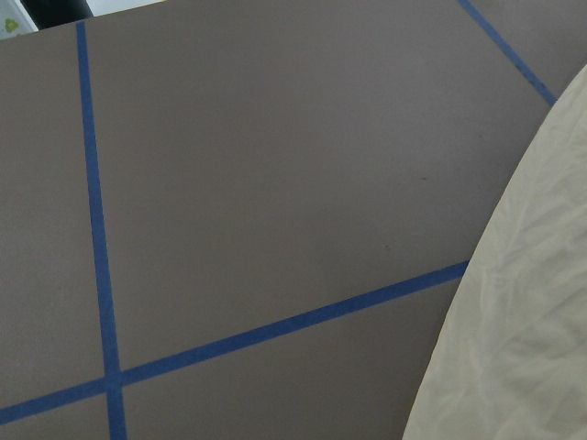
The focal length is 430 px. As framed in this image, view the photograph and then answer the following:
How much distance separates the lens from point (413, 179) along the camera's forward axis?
34.4cm

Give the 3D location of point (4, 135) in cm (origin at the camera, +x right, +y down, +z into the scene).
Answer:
(-26.8, -8.1, 39.3)

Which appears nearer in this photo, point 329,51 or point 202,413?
point 202,413

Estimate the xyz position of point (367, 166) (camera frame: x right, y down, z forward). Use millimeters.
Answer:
(61, -46, 352)

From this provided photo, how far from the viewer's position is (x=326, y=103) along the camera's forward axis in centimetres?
39.0

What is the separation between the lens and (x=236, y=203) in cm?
34.1

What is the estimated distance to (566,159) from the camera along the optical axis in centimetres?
34.2

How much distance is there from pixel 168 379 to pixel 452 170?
0.866 ft

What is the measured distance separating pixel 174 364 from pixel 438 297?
184mm

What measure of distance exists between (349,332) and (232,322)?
80mm

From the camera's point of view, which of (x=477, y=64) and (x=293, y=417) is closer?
(x=293, y=417)

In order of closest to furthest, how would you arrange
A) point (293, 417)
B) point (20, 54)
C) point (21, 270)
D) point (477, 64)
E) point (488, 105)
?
point (293, 417)
point (21, 270)
point (488, 105)
point (477, 64)
point (20, 54)

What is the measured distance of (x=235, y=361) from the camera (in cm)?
28.0

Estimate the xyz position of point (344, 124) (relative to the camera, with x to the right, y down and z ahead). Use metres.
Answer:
(0.045, -0.087, 0.377)

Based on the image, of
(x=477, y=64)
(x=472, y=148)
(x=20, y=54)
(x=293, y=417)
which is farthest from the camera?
(x=20, y=54)

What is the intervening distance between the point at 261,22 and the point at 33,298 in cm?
34.2

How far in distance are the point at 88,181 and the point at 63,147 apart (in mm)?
51

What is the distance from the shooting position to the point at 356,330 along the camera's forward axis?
286 millimetres

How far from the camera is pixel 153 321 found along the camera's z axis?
297mm

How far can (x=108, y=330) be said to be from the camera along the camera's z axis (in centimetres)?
29.6

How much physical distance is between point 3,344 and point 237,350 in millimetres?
164

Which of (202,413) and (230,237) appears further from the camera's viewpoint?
(230,237)

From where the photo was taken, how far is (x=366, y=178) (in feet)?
1.137
